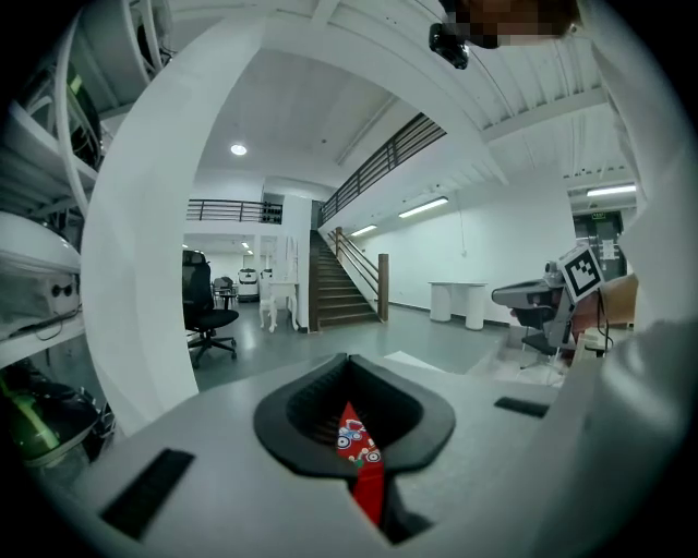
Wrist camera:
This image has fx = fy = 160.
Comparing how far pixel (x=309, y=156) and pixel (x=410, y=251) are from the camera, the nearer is pixel (x=410, y=251).
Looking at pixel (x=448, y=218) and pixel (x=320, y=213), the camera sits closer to pixel (x=448, y=218).
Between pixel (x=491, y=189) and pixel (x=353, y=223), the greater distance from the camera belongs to pixel (x=353, y=223).
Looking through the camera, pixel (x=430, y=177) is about 2.40 metres away.
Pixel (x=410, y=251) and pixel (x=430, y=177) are 1.94 metres apart.
